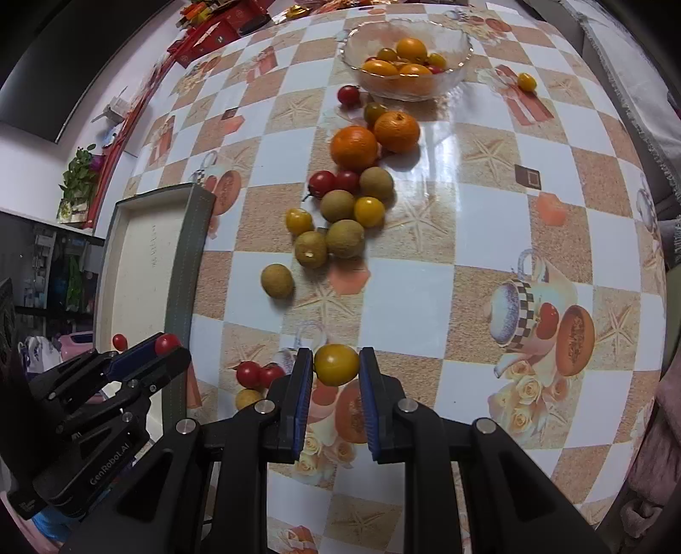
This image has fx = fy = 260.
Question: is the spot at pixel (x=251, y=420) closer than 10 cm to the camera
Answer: Yes

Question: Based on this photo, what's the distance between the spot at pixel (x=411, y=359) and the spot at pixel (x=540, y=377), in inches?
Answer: 4.1 in

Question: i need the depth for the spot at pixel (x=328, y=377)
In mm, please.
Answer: 111 mm

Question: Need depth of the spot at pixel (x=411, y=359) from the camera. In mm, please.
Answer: 174 mm

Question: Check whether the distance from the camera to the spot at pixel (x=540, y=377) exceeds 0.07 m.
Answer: Yes

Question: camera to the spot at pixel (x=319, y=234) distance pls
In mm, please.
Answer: 187 mm

